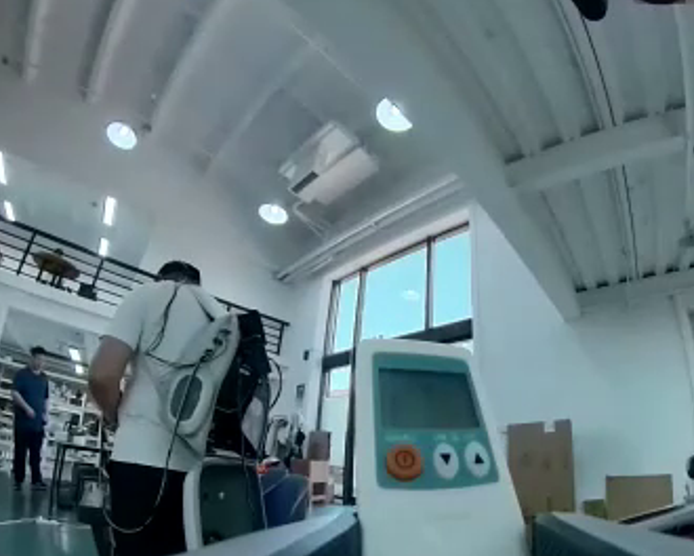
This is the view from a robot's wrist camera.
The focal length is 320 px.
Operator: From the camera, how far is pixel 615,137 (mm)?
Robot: About 1248 millimeters.
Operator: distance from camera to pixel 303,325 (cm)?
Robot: About 650.4 centimeters.
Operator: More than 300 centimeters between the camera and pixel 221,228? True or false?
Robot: True.
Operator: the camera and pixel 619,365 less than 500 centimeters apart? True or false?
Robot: True.
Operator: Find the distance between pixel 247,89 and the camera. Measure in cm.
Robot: About 504.9 centimeters.
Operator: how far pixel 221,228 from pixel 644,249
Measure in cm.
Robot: About 678.5 centimeters.
